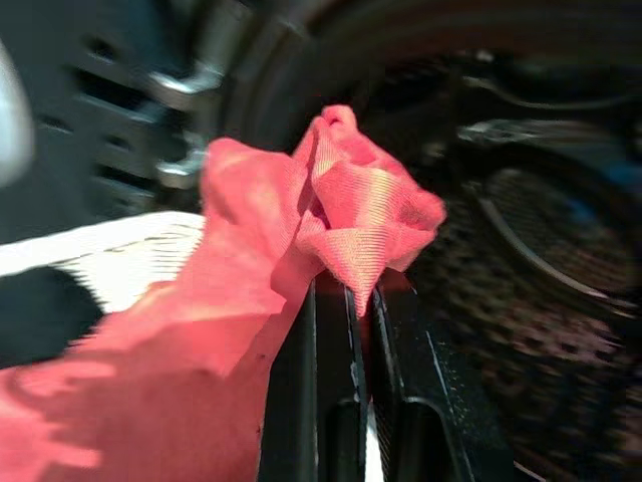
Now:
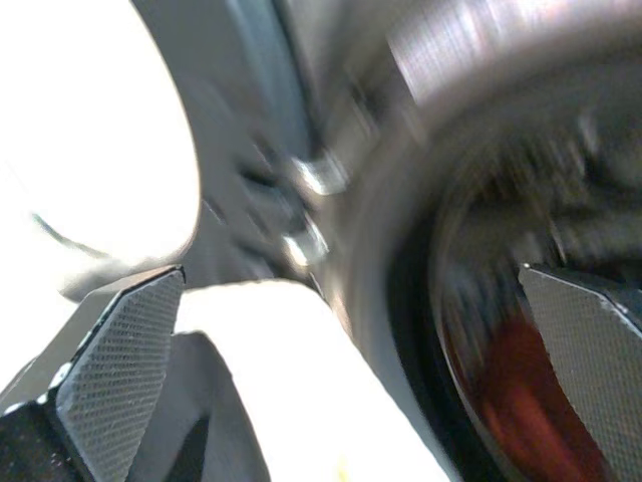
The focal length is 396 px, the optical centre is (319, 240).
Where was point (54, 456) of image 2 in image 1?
on the gripper
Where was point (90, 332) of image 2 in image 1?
on the gripper
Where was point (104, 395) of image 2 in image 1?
on the gripper
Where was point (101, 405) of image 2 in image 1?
on the gripper
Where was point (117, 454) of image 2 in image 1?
on the gripper
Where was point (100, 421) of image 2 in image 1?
on the gripper
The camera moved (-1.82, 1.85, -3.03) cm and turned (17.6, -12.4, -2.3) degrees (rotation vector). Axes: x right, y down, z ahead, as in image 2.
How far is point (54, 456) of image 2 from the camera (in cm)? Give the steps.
In image 1: it moves with the camera, so can't triangulate
Depth: about 5.6 cm
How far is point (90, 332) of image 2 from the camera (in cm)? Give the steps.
In image 1: it moves with the camera, so can't triangulate
Depth: about 6.5 cm
